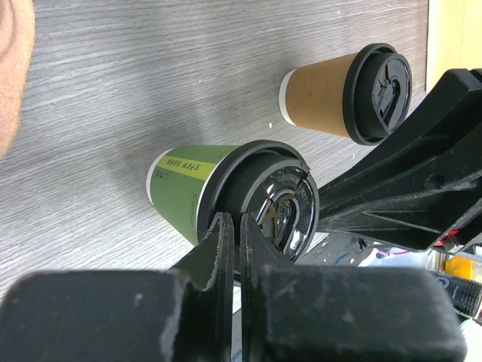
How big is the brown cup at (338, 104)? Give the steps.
True size ≈ 12.0 cm
Edges: (288, 121), (410, 82)
Size in the image = √((410 − 288)² + (121 − 82)²) = 128 px
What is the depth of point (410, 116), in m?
0.181
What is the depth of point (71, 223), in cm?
20.9
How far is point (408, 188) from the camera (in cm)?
16.6
